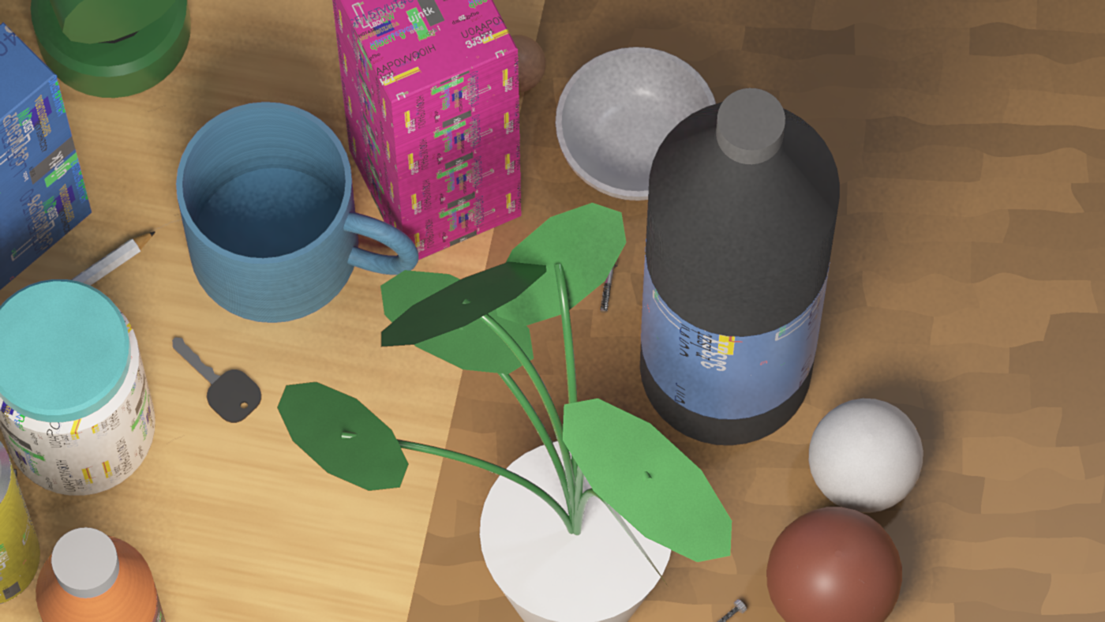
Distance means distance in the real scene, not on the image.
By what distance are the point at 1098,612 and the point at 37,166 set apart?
1.872 feet

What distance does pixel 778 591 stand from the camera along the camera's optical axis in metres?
2.135

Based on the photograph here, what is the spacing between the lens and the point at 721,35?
2293 millimetres

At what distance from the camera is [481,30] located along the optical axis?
81.28 inches

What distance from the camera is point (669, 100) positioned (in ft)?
7.451

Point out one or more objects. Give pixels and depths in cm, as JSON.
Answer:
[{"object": "bowl", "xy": [625, 116], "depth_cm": 227.2}, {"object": "jar", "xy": [72, 388], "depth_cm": 209.5}]

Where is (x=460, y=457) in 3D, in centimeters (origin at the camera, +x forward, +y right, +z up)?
(202.4, -4.3, -6.8)

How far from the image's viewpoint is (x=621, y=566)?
6.891 ft

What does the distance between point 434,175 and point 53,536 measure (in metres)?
0.266

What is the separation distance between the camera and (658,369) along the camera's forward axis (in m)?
2.161

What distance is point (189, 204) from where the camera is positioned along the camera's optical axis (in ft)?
7.263

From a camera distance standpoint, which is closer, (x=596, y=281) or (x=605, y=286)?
(x=596, y=281)

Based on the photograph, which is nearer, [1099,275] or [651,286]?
[651,286]

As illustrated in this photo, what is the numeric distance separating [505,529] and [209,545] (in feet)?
0.563

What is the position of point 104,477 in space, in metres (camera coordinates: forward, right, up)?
(2.179, -0.223, -0.083)

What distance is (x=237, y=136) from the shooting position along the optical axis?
7.265 feet

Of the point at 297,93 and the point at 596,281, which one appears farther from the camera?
the point at 297,93

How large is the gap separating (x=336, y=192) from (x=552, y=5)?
15.7 cm
